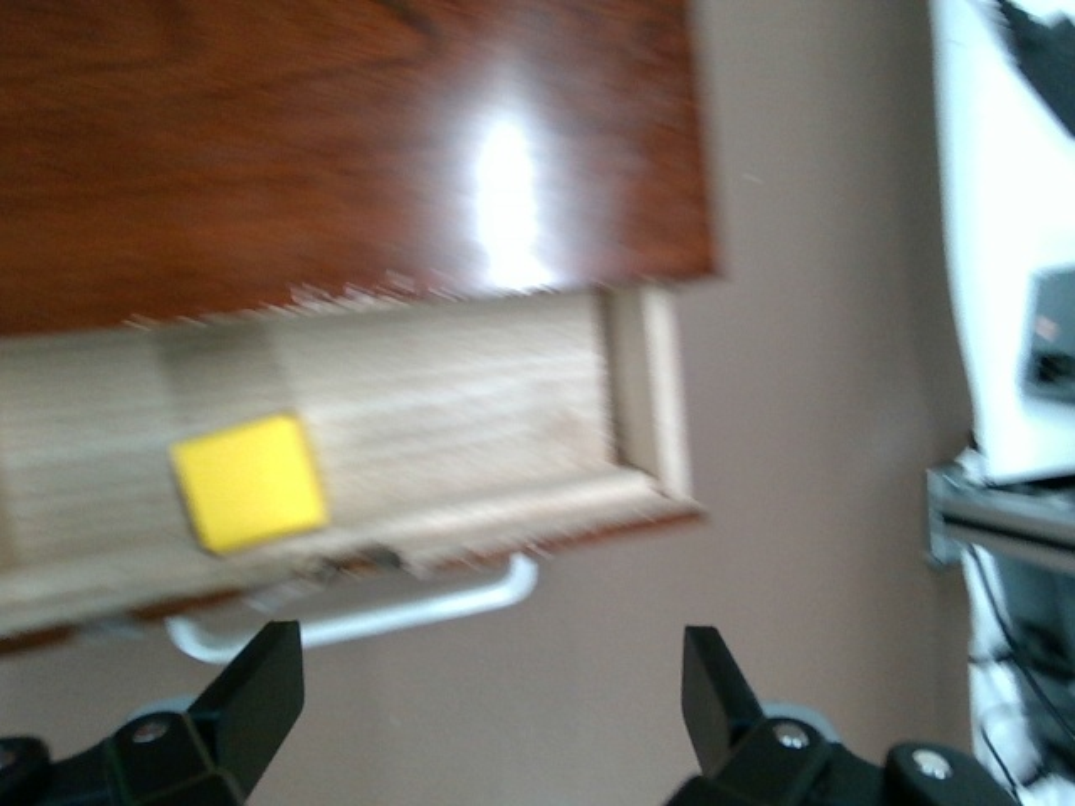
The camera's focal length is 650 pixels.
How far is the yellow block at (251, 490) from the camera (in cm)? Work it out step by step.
True span ≈ 5.4 cm
Edge pixels: (233, 426), (265, 539)
Span in pixels = √((265 − 233)² + (539 − 426)²) = 117 px
Depth = focal length × true span / span in pixels = 650 × 5.4 / 117 = 30.0 cm
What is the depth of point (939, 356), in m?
0.580
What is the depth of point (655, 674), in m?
0.515
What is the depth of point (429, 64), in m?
0.251
